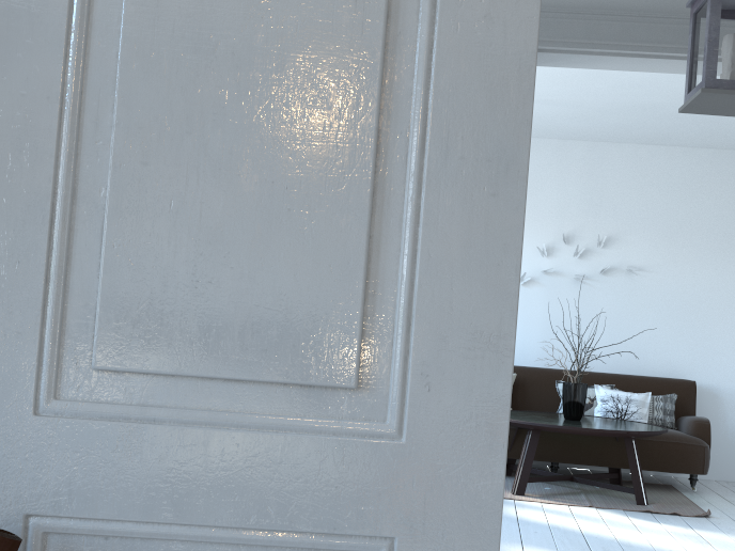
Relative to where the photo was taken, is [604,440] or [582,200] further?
[582,200]

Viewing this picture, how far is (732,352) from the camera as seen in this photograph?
7.86 metres

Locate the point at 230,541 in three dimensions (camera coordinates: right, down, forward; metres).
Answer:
(-0.16, 0.31, 1.08)

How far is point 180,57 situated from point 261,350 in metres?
0.35

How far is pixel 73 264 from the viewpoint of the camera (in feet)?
3.61

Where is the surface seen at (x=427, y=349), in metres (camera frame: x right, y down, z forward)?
(0.07, 0.09, 1.10)

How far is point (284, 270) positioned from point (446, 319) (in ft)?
0.64

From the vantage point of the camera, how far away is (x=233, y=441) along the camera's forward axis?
3.57 feet

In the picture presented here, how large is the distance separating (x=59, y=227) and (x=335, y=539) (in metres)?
0.48

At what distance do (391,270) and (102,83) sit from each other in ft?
1.30

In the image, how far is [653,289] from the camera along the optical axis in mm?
7980

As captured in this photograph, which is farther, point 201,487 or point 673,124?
point 673,124

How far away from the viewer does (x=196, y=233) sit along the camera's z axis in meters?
1.10

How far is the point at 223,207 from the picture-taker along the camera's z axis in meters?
1.10

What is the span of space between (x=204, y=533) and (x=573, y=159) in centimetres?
744

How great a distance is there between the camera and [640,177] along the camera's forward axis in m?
8.06

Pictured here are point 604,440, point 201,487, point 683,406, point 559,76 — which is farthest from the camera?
point 683,406

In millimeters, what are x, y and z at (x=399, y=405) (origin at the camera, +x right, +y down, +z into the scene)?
(37, 151, 1097)

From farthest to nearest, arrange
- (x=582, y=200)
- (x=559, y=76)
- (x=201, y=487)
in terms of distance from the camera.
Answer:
(x=582, y=200) → (x=559, y=76) → (x=201, y=487)

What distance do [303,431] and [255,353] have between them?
0.35 feet

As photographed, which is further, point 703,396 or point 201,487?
point 703,396

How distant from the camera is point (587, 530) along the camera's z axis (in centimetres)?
522

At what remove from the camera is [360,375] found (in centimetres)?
110
